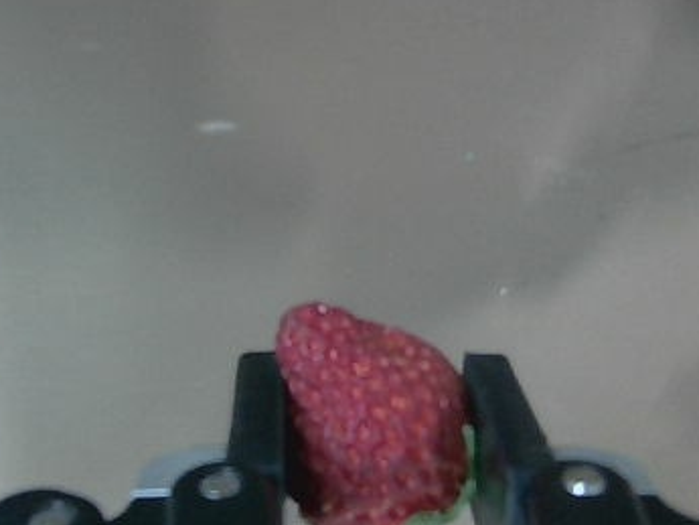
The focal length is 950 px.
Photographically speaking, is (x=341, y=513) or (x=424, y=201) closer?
(x=341, y=513)

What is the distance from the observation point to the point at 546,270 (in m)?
0.18

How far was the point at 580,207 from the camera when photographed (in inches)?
6.52

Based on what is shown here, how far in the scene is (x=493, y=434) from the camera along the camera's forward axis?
0.435ft

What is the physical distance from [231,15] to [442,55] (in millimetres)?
33

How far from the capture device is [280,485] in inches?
4.79

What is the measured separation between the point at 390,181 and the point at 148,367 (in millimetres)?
68

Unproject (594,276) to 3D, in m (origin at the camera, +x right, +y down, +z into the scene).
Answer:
(0.045, 0.002, 0.177)

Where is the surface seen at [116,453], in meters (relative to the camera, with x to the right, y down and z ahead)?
(-0.052, 0.042, 0.212)

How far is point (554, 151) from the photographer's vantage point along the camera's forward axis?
0.517 ft

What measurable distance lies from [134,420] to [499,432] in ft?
0.33

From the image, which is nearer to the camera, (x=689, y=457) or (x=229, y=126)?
(x=229, y=126)

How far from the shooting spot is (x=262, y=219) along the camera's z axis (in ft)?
0.55

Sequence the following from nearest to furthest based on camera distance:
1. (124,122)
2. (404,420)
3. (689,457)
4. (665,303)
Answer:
(404,420) < (124,122) < (665,303) < (689,457)

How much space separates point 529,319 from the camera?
0.18 m

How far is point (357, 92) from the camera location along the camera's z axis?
0.15m

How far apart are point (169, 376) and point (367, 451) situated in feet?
0.24

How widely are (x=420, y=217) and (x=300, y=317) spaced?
32 mm

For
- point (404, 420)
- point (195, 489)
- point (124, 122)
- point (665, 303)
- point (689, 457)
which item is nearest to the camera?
point (195, 489)

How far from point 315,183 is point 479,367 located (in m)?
0.04

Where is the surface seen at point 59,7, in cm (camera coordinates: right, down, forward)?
(-4.4, -3.9, 14.0)

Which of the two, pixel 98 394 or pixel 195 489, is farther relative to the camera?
pixel 98 394

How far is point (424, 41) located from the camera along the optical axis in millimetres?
144
